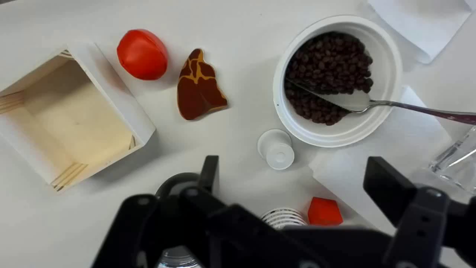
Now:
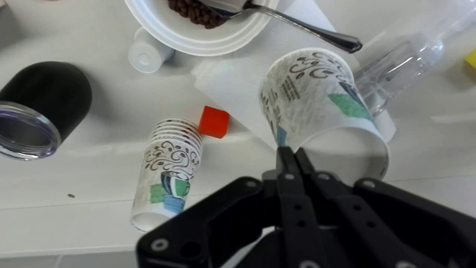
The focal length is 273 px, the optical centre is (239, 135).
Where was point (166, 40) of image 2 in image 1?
[305, 138]
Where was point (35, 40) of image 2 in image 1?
[171, 155]
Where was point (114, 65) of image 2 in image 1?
[235, 169]
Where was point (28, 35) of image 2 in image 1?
[167, 152]
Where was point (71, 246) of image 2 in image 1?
out of view
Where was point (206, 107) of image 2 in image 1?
[314, 198]
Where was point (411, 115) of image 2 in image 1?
out of view
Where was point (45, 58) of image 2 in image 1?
[178, 170]
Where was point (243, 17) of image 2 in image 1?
[365, 111]
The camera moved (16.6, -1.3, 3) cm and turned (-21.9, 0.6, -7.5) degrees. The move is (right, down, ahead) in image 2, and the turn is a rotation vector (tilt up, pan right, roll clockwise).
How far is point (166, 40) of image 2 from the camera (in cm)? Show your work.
Same point in image 1: (305, 138)
Lens distortion: small
With the camera's turn undone = (305, 138) rotated by (21.9, -0.6, 7.5) degrees = (312, 39)
Disparity in x = 312 − 166 = 146 px
Pixels from centre = 312 − 239 = 73 px
Depth = (focal length × move right − pixels from centre × move ahead) ÷ disparity = (273 × 16.6 − 73 × 3) ÷ 146 = (4531.8 − 219) ÷ 146 = 4312.8 ÷ 146 = 29.5 cm
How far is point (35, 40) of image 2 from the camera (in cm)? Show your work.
Same point in image 1: (171, 155)
Lens distortion: small
With the camera's turn undone = (171, 155) rotated by (21.9, -0.6, 7.5) degrees = (169, 38)
Disparity in x = 169 − 35 = 134 px
Pixels from centre = 169 − 239 = -70 px
Depth = (focal length × move right − pixels from centre × move ahead) ÷ disparity = (273 × 16.6 − (-70) × 3) ÷ 134 = (4531.8 − (-210)) ÷ 134 = 4741.8 ÷ 134 = 35.4 cm
